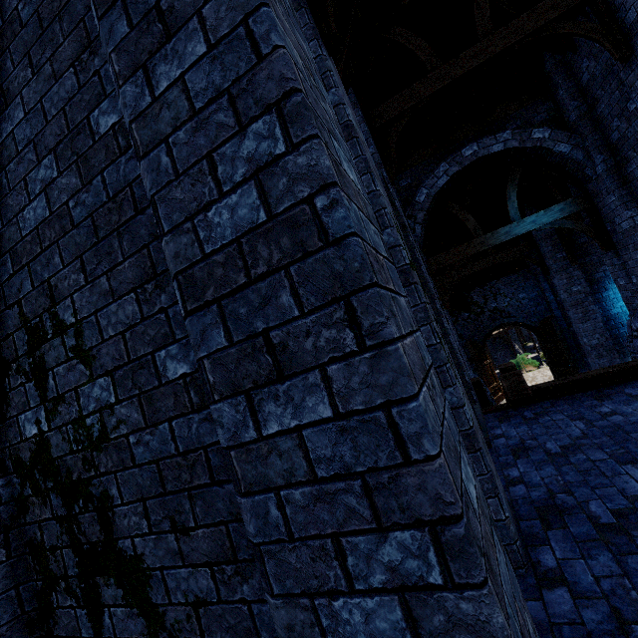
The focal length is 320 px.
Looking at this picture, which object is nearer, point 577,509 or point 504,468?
point 577,509

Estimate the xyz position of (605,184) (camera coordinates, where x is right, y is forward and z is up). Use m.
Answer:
(6.89, 7.67, 3.22)

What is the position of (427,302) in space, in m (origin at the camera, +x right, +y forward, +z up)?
(1.09, 3.21, 0.17)

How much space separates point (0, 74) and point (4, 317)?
5.92ft

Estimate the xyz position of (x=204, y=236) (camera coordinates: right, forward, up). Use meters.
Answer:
(-0.46, 1.28, 0.33)

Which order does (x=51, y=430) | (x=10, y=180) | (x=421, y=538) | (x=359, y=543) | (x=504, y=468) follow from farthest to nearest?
(x=504, y=468) > (x=10, y=180) > (x=51, y=430) > (x=359, y=543) > (x=421, y=538)

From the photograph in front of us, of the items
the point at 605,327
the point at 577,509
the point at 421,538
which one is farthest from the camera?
the point at 605,327

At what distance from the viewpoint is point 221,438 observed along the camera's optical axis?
4.22ft

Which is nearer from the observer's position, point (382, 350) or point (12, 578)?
point (382, 350)

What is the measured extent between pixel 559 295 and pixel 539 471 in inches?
509

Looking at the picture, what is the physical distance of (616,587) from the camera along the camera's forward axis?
85.4 inches

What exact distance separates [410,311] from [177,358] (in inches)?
49.8

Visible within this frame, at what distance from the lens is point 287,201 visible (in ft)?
3.73

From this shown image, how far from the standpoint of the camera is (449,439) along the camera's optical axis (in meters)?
1.25

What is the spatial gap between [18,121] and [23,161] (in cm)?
31

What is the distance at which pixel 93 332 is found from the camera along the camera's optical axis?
2008mm

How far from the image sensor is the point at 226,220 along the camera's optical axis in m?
1.24

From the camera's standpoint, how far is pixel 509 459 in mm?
4336

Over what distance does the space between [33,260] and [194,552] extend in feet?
7.23

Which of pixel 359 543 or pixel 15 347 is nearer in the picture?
pixel 359 543

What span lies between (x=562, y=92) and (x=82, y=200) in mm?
10717

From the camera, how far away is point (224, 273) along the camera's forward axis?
125 cm

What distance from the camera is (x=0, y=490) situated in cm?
240
